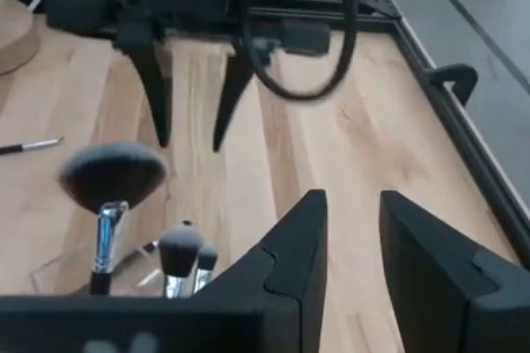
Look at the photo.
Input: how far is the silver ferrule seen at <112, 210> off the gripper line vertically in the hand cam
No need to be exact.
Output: down by 83 mm
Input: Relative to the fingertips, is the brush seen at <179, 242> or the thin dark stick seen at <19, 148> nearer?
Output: the brush
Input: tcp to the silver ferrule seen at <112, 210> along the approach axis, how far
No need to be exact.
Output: around 135 mm
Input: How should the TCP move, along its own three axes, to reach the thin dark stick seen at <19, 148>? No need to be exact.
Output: left by 283 mm / down by 104 mm / forward by 278 mm
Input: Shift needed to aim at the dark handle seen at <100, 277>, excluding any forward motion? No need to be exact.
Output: left by 140 mm / down by 124 mm
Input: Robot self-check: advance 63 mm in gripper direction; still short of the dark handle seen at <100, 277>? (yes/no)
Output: yes
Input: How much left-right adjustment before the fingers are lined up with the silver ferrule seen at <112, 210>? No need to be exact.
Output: left by 131 mm
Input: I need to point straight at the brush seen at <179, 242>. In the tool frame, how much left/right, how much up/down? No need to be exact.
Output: left by 86 mm / down by 91 mm
